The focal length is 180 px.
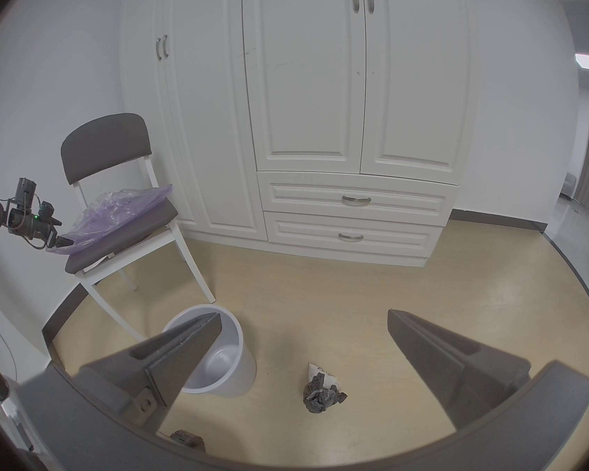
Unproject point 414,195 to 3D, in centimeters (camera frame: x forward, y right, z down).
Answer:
(58.7, 44.8, -14.4)

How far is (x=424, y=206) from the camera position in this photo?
1.953 feet

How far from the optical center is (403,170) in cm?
55.1

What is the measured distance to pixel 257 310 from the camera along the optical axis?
69.5 cm

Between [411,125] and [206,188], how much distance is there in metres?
0.892

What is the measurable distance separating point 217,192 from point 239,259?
362mm

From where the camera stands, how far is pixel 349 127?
1.702 feet

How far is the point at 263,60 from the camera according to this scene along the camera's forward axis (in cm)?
43.9

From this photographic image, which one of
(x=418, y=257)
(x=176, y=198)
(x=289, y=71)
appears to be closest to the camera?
(x=289, y=71)

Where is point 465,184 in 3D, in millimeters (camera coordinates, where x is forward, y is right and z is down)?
(942, 1216, -344)

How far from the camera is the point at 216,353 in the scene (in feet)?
1.772

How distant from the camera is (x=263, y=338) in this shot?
23.62 inches

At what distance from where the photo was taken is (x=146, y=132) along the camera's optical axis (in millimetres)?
559

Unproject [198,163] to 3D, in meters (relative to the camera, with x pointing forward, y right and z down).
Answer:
(0.739, -0.446, -0.326)

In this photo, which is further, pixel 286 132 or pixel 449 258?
pixel 449 258

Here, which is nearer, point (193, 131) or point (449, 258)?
point (193, 131)

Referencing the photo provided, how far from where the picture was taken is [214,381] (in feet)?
1.538

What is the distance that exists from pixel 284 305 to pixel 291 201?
42.3 centimetres

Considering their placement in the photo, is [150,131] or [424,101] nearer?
[424,101]

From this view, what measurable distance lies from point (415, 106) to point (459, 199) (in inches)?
40.98

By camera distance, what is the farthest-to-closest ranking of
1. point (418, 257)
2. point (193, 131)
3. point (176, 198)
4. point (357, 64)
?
point (176, 198)
point (418, 257)
point (193, 131)
point (357, 64)

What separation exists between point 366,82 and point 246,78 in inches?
15.84

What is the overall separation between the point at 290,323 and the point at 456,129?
90.5cm
